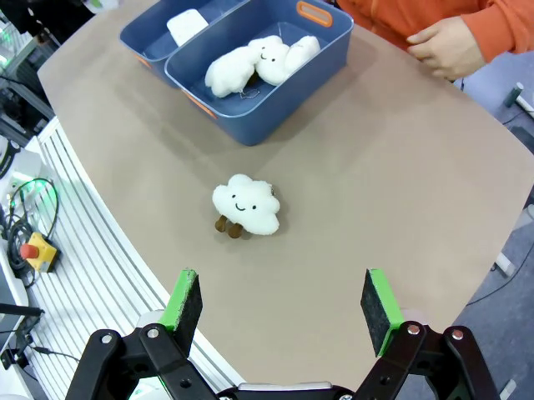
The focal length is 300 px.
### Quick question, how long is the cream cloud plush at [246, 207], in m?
Around 0.096 m

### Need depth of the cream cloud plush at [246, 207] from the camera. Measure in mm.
Around 401 mm

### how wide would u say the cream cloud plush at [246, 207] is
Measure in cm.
Around 6.4 cm

